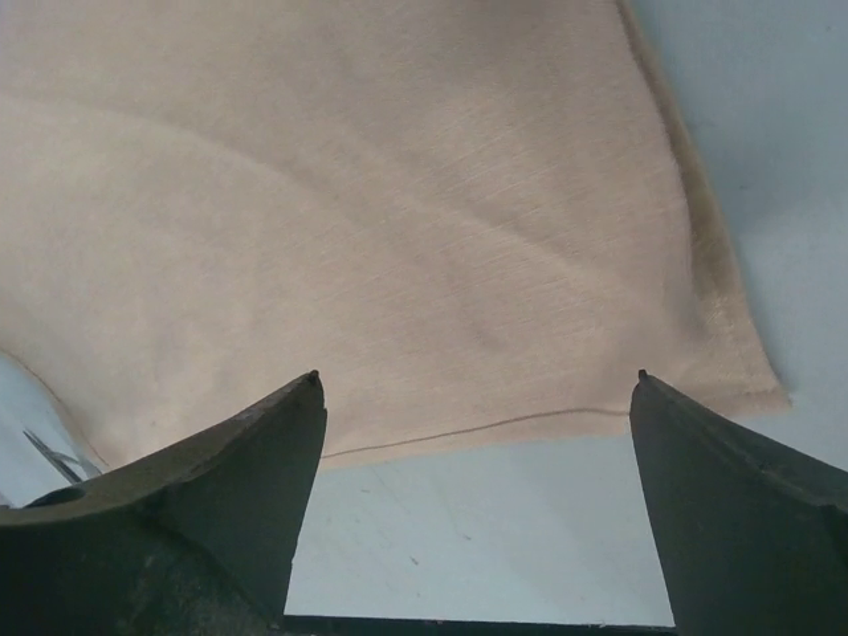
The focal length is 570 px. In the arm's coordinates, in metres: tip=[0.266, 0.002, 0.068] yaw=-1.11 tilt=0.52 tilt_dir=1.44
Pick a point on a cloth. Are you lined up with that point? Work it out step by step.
Cloth: pixel (257, 191)
Going straight down, the gripper lands at: (551, 280)
Error right in the image ~ -0.124 m
Error up in the image ~ 0.011 m
Image right, in the arm's axes = (cos(yaw), sin(yaw)) = (cos(-1.11), sin(-1.11)) = (0.445, -0.896)
Image up, in the arm's axes = (-sin(yaw), cos(yaw)) = (0.896, 0.445)
Move = error right * image right + error up * image up = -0.124 * (0.445, -0.896) + 0.011 * (0.896, 0.445) = (-0.045, 0.116) m
Goal = tip + move = (0.266, 0.002) + (-0.045, 0.116) = (0.221, 0.118) m
Length of the move = sqrt((-0.045)**2 + 0.116**2) = 0.124 m
Lined up (within 0.02 m)? 0.124 >= 0.02, so no
